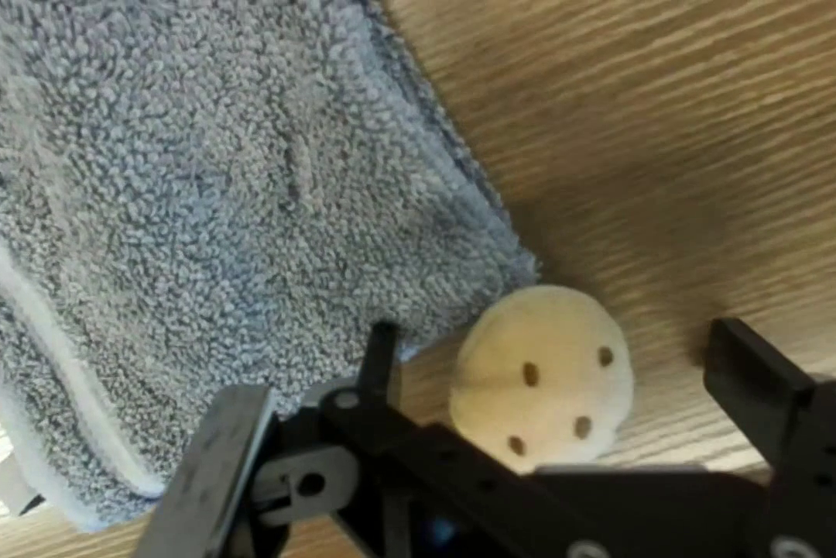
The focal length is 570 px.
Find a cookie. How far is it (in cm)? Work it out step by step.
Position in the image: (543, 373)
Opposite edges: (464, 341), (627, 418)
Size in the image = √((627 − 464)² + (418 − 341)²) = 180 px
True size ≈ 4.9 cm
Depth = focal length × true size ÷ size in the image = 570 × 4.9 ÷ 180 = 15.5 cm
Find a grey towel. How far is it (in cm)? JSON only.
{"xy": [197, 194], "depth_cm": 15.7}
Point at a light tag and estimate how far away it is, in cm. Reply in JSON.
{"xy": [15, 485], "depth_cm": 20.3}
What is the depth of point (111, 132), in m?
0.153
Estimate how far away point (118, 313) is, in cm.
17.1
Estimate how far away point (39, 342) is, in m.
0.176
